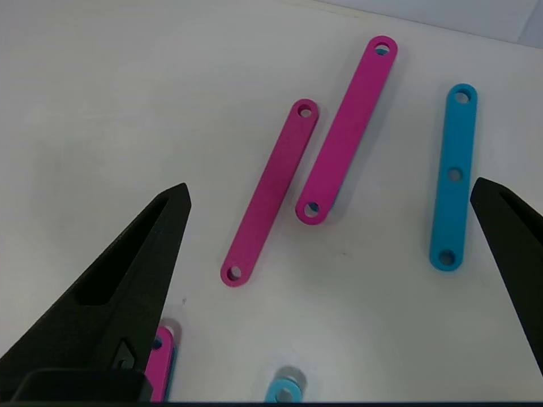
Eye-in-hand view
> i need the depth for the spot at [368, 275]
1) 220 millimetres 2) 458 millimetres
1
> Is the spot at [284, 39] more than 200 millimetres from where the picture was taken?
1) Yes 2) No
1
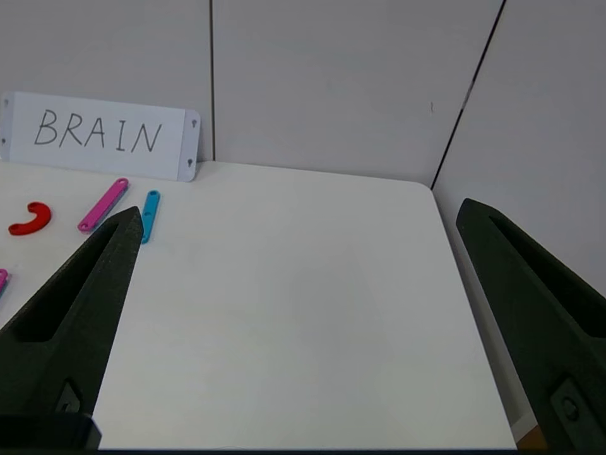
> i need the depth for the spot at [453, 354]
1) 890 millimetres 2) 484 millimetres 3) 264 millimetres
2
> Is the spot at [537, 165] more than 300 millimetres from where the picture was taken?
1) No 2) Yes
2
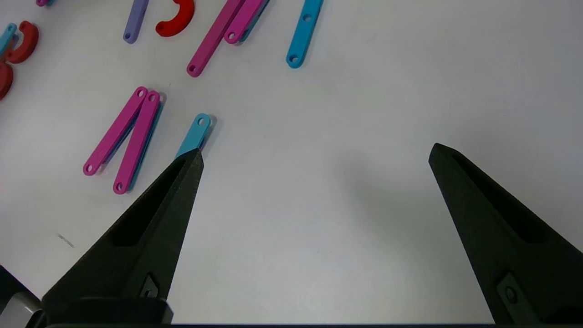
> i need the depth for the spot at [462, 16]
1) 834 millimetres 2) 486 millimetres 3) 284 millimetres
3
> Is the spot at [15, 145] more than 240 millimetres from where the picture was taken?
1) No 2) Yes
2
